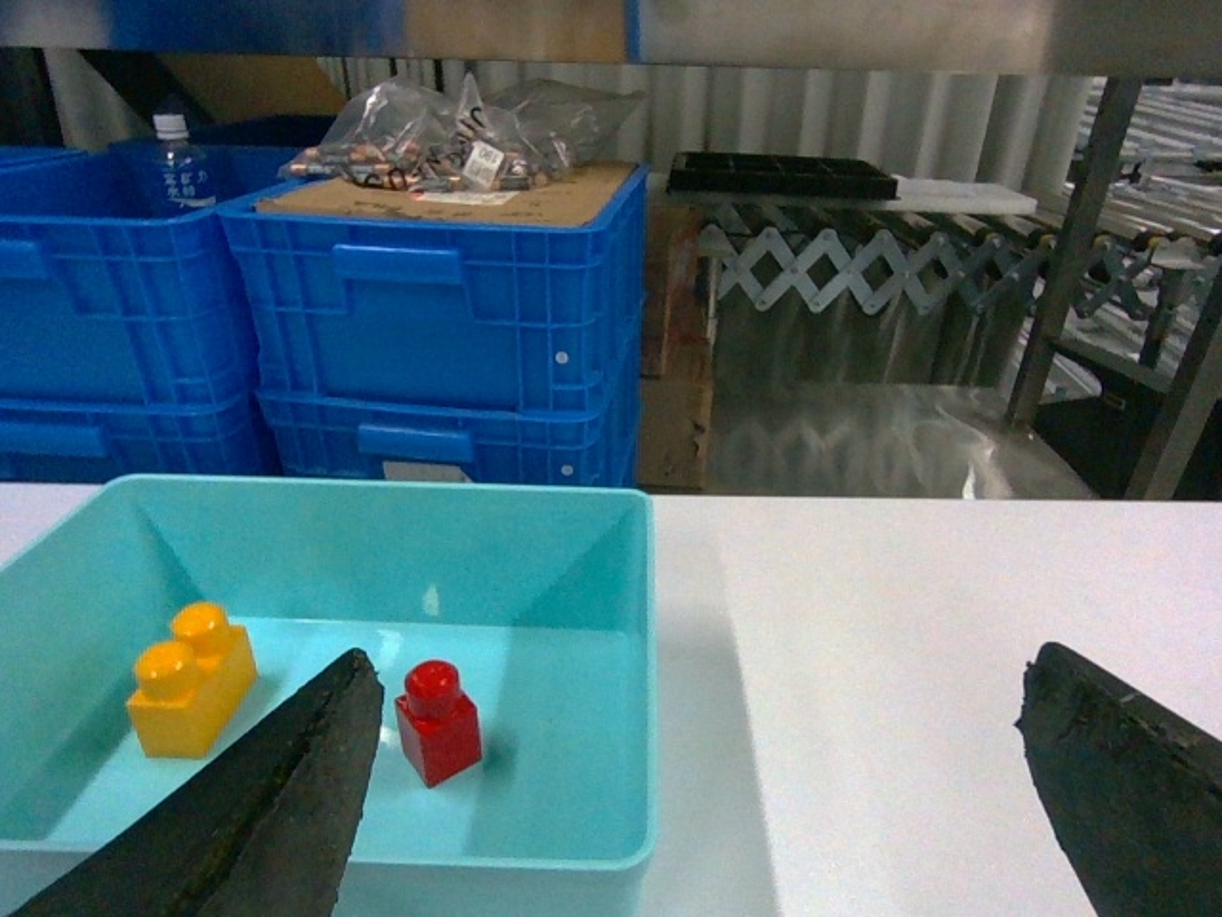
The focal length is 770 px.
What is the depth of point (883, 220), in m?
1.55
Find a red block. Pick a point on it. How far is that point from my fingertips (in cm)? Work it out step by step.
Where the fingertips would meet: at (689, 652), depth ≈ 10.1 cm
Red block: at (436, 723), depth ≈ 36.8 cm
Ahead = object depth − fingertip depth = 36.8 − 10.1 = 26.7 cm
Right of the fingertips ≈ -9.7 cm
Down from the fingertips ≈ 9.4 cm
Distance = √(ahead² + right² + down²) = √(26.7² + (-9.7)² + 9.4²) = 29.9 cm
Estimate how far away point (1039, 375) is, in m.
1.35
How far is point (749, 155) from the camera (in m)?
1.81
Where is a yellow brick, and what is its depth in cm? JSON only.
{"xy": [193, 677], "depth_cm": 38.0}
